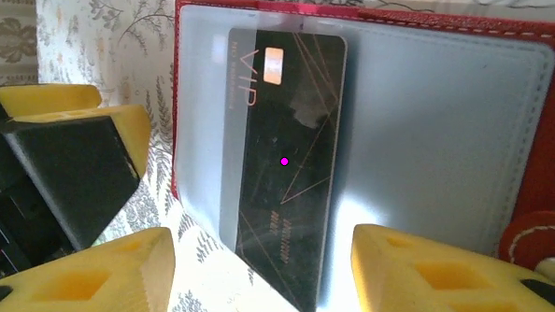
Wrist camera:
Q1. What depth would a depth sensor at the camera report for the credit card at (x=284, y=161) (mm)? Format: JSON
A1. {"value_mm": 121}

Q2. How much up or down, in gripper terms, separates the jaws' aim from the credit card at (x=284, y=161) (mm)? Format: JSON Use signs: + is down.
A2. {"down_mm": -3}

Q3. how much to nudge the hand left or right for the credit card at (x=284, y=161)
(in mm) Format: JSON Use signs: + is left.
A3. {"left_mm": -8}

